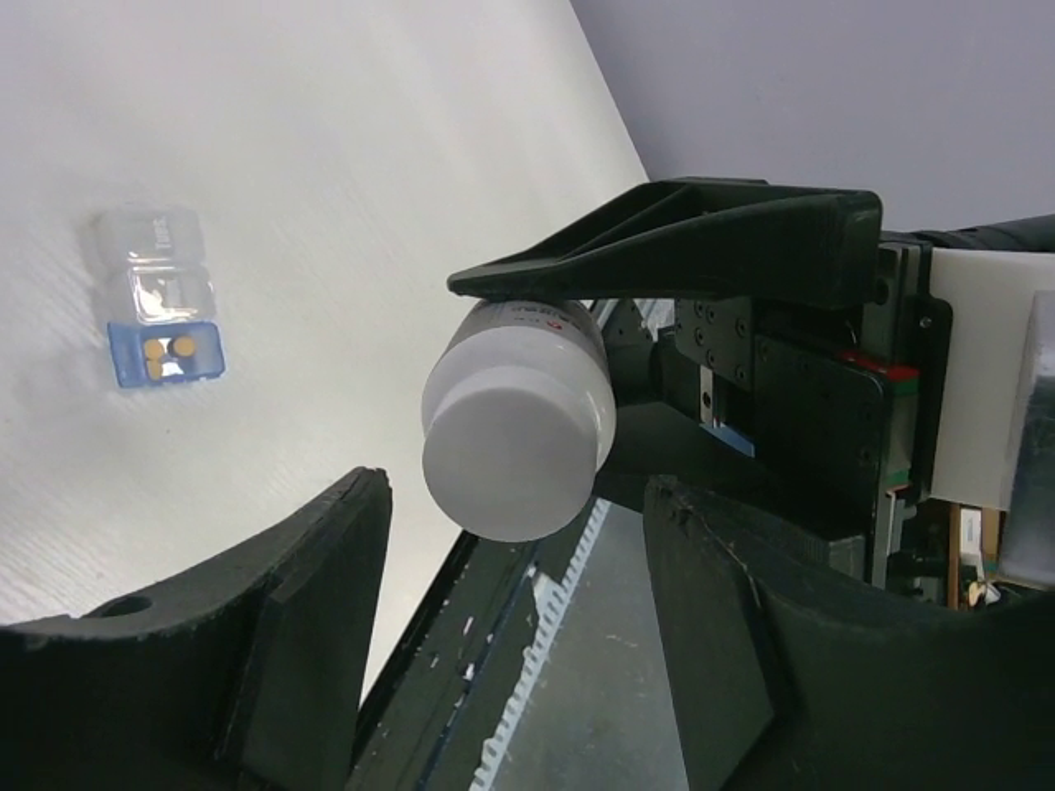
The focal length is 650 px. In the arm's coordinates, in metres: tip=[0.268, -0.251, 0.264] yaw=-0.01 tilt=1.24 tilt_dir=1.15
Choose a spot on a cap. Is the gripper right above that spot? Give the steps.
Cap: at (511, 445)
Where the gripper would land: (514, 478)
Offset right in the image: about -0.007 m
Offset up in the image: about 0.007 m
Image right, in the arm's axes = (cos(yaw), sin(yaw)) = (cos(-0.01), sin(-0.01)) = (1.000, -0.010)
Image up, in the arm's axes = (-sin(yaw), cos(yaw)) = (0.010, 1.000)
Move = offset right * image right + offset up * image up = -0.007 * (1.000, -0.010) + 0.007 * (0.010, 1.000) = (-0.007, 0.007) m
Goal = tip + move = (0.268, -0.251) + (-0.007, 0.007) = (0.261, -0.244) m
Distance to move = sqrt((-0.007)^2 + 0.007^2) = 0.010 m
Lined up (within 0.02 m)? 0.010 < 0.02, so yes
